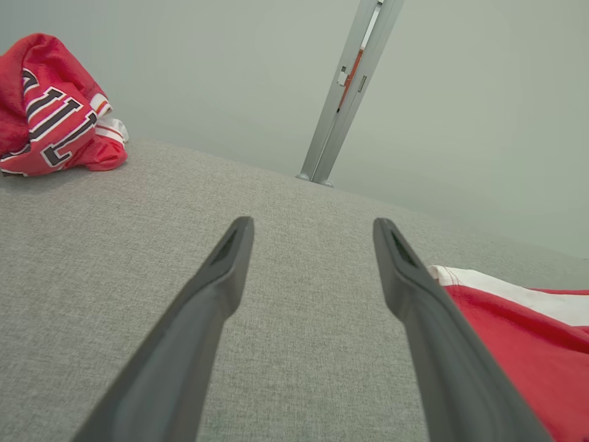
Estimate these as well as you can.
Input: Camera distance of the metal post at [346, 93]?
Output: approximately 0.646 meters
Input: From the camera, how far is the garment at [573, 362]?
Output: approximately 0.251 meters
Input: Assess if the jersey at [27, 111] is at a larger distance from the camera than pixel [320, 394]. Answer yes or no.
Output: yes
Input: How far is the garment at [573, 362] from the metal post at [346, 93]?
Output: approximately 0.585 meters
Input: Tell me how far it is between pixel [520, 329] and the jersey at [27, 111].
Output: approximately 0.467 meters
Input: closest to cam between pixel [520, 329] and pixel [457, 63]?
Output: pixel [520, 329]
